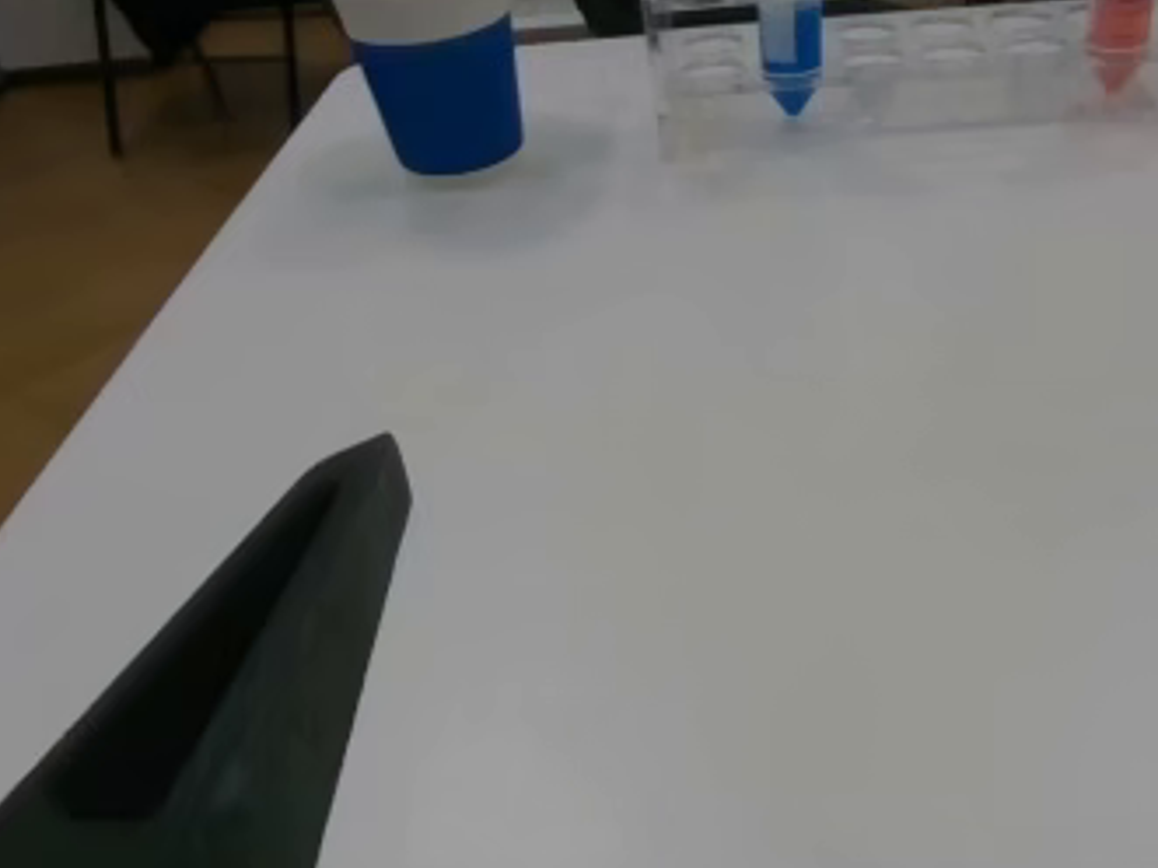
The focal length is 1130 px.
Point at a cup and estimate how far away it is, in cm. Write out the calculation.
Location: (425, 1)
Opposite edges: (359, 62), (512, 47)
Apparent size = sqrt((512 - 359)**2 + (62 - 47)**2) = 154 px
Actual size ~ 6.4 cm
Distance from the camera = focal length * actual size / apparent size = 1130 * 6.4 / 154 = 47.0 cm
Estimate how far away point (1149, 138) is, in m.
0.498
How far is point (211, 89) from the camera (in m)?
2.676
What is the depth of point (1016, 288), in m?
0.415
